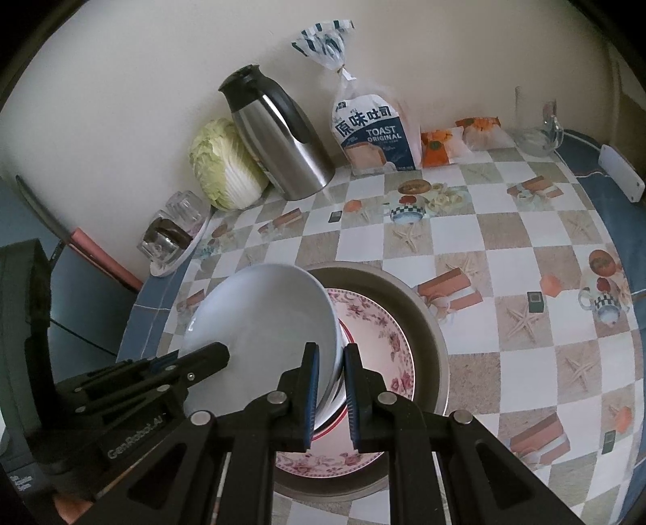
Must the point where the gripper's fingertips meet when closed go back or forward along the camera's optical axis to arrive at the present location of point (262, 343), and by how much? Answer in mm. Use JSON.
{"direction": "forward", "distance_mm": 40}

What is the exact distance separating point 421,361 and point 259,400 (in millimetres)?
150

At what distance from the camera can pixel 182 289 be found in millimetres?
494

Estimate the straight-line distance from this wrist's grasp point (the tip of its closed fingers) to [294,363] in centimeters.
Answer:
3.8

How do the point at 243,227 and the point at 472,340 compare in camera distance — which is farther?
the point at 243,227

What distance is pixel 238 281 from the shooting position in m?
0.166

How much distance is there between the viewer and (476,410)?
182mm

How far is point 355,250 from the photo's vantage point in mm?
342

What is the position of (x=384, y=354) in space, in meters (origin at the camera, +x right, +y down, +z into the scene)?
(0.053, 0.064, 0.218)

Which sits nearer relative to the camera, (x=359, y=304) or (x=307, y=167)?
(x=359, y=304)

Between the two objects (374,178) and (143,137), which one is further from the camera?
(143,137)

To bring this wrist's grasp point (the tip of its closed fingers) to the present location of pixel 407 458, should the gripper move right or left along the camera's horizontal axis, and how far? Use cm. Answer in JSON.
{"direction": "right", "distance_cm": 1.9}

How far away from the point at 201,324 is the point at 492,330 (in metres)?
0.268

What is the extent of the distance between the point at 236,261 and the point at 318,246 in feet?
0.580

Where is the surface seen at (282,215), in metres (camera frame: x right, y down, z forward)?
(-0.088, -0.134, 0.464)

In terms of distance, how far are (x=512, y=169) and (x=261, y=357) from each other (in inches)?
17.36

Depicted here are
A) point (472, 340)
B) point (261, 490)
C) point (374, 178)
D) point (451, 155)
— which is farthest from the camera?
point (374, 178)

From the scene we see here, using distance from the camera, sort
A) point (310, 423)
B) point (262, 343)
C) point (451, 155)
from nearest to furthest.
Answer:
1. point (310, 423)
2. point (262, 343)
3. point (451, 155)

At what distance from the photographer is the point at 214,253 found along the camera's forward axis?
19.81 inches

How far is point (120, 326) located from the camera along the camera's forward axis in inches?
43.65

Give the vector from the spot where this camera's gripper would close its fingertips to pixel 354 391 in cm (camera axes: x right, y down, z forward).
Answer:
(0.8, 0.2, -4.6)

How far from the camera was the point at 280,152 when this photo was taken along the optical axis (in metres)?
0.389

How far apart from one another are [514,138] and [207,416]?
555 mm

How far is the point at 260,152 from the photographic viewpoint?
392 millimetres

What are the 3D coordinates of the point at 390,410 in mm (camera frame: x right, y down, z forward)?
(20, 40, 70)

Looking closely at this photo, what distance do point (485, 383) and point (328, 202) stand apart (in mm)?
369

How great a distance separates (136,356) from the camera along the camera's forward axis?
18.28 inches
